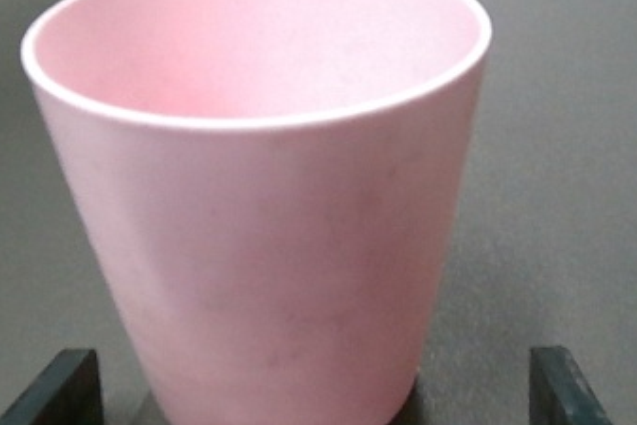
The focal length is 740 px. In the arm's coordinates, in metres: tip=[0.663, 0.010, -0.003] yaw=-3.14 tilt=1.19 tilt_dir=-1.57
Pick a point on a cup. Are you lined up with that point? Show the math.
Cup: pixel (282, 250)
Spot straight below the gripper: (321, 398)
Gap right in the image ≈ 0.000 m
Gap up in the image ≈ -0.036 m (as if seen from straight overhead; perspective puts the point's pixel above the landing spot)
Image right, in the arm's axes = (cos(yaw), sin(yaw)) = (cos(-3.14), sin(-3.14)) = (-1.000, -0.002)
Image up, in the arm's axes = (-sin(yaw), cos(yaw)) = (0.002, -1.000)
Move = gap right × image right + gap up × image up = 0.000 × (-1.000, -0.002) + (-0.036) × (0.002, -1.000) = (0.000, 0.036) m
Target = tip + move = (0.663, 0.010) + (0.000, 0.036) = (0.663, 0.046) m
Distance to move = √(0.000² + 0.036²) = 0.036 m
Lined up (within 0.02 m)? 0.036 ≥ 0.02, so no
